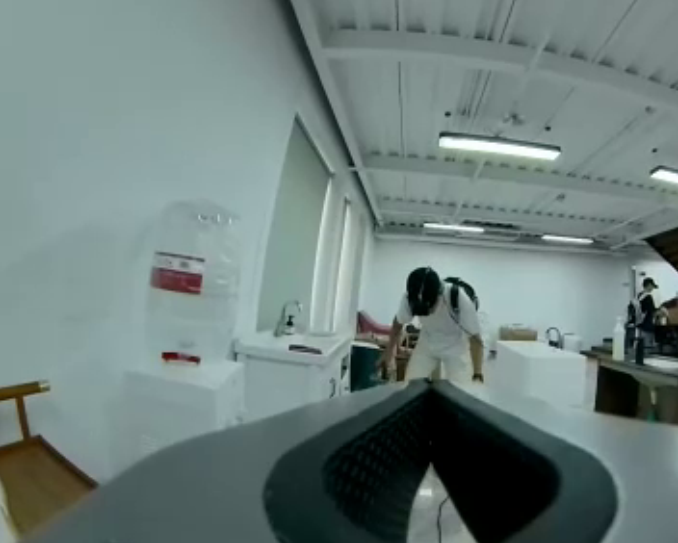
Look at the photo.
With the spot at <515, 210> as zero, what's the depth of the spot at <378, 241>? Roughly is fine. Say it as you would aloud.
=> one hundred centimetres
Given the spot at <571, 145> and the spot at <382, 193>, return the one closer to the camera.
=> the spot at <571, 145>
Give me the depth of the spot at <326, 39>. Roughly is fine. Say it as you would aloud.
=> one hundred seventy-six centimetres
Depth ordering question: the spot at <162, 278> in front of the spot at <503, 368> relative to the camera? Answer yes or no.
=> yes
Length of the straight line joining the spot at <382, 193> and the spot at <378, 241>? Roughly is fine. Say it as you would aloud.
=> ninety-one centimetres
